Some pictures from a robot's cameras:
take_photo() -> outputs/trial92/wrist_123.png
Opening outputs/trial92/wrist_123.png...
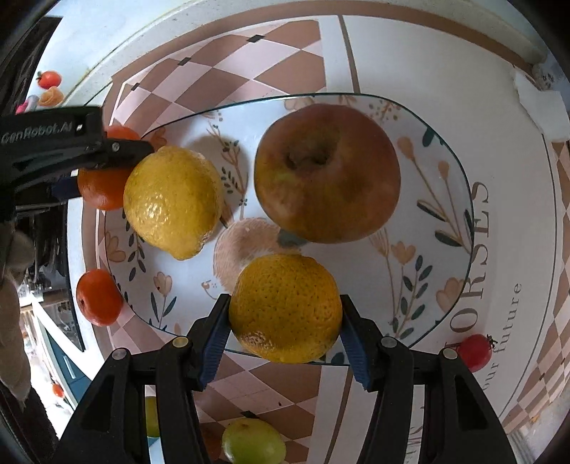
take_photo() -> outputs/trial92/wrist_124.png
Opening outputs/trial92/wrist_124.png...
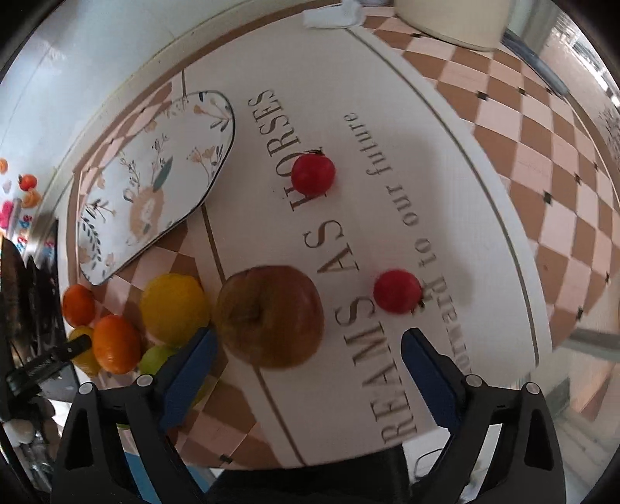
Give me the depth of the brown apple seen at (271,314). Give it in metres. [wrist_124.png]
About 0.121 metres.
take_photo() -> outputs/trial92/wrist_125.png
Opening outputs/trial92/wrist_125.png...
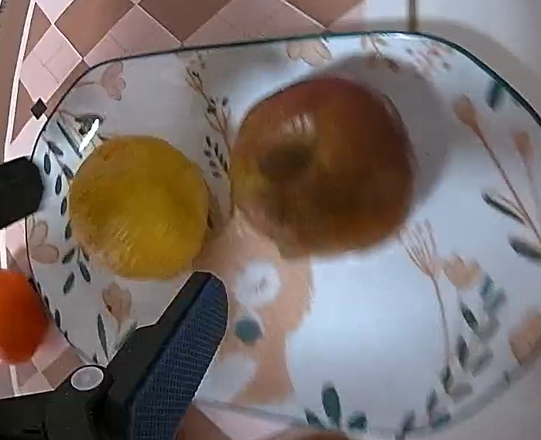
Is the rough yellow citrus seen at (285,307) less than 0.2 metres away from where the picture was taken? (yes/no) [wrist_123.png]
yes
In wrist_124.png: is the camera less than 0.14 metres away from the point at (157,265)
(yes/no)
no
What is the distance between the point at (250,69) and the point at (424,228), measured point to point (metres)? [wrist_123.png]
I get 0.181 metres.
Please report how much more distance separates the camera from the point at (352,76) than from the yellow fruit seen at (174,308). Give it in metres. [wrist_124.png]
Roughly 0.031 metres farther from the camera.
